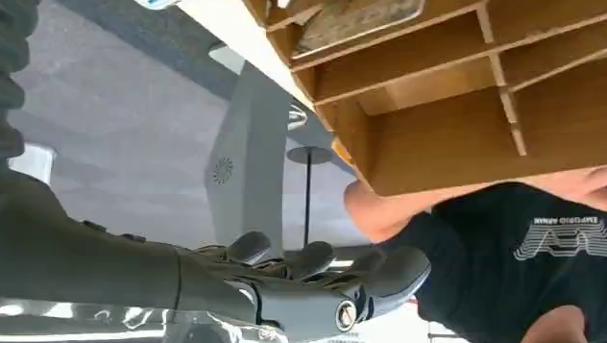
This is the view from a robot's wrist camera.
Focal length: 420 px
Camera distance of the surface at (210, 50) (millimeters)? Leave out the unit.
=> 1602
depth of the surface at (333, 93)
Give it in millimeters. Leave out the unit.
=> 246
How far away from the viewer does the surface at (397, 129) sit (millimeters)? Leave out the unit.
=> 301
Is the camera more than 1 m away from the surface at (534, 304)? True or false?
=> False.
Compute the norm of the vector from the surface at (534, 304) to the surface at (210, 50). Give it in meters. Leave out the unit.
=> 1.353
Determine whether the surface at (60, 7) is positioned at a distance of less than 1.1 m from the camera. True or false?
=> False.
